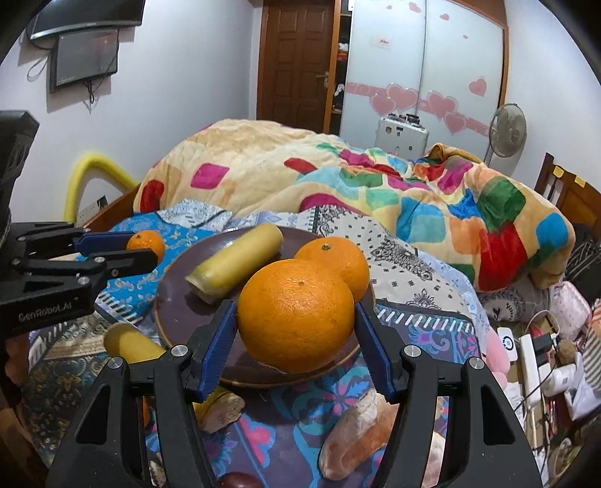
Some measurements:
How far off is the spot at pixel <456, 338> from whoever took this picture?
17.2 cm

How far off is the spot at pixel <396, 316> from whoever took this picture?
20.1 cm

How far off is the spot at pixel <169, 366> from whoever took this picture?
6.1 cm

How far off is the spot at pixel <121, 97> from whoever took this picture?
83.4 cm

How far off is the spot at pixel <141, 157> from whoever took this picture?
117.6 cm

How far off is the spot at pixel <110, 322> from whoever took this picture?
16.6 cm

